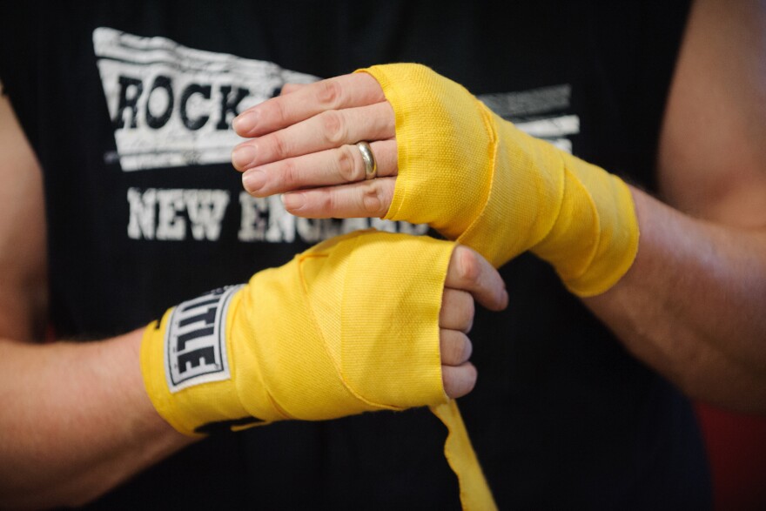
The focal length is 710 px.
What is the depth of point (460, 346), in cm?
38.3
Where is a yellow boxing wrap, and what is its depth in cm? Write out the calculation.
Location: (503, 184)
Edges: (357, 71), (628, 267)
Apparent size = sqrt((628 - 357)^2 + (267 - 71)^2) = 334 px
Actual size ≈ 18.0 cm
Depth = focal length * actual size / apparent size = 710 * 18.0 / 334 = 38.3 cm
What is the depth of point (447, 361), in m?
0.381
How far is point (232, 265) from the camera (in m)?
0.481
